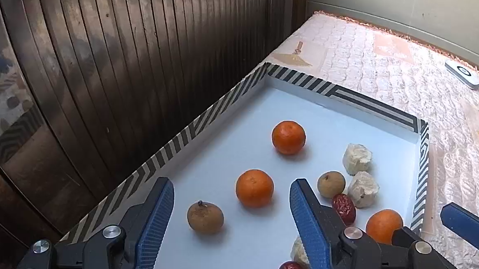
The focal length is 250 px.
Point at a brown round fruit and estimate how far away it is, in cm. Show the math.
Location: (205, 215)
Endpoints: (187, 213), (223, 222)
Apparent size = sqrt((223 - 187)^2 + (222 - 213)^2) = 37 px
True size ≈ 2.8 cm
Depth = focal length * true size / apparent size = 250 * 2.8 / 37 = 18.9 cm
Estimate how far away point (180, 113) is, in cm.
44.7
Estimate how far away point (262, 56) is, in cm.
71.4
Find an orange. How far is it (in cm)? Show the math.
Location: (253, 184)
Endpoints: (235, 188), (273, 188)
Apparent size = 273 - 235 = 38 px
True size ≈ 3.0 cm
Depth = focal length * true size / apparent size = 250 * 3.0 / 38 = 19.7 cm
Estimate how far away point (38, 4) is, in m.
0.168
